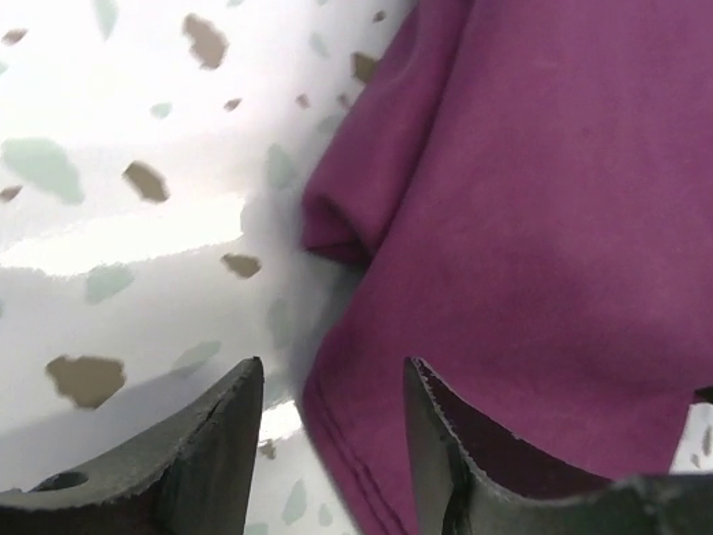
distance camera pixel (673,264)
209mm

Looking at this photo, is pixel (710,14) or pixel (417,332) farther from where the picture was taken?
pixel (710,14)

Pixel (316,117) and pixel (36,382): which of them is farther from the lens?
pixel (316,117)

i need the depth for pixel (77,72)
150mm

Could you tell me how far apart pixel (710,14) and pixel (36,382) really are?
296mm

how about pixel (712,211), is it farther than 380mm from the camera
Return a boolean.
false

What's the as-the-crow-flies distance from pixel (712,211) to pixel (417,332)?
150mm

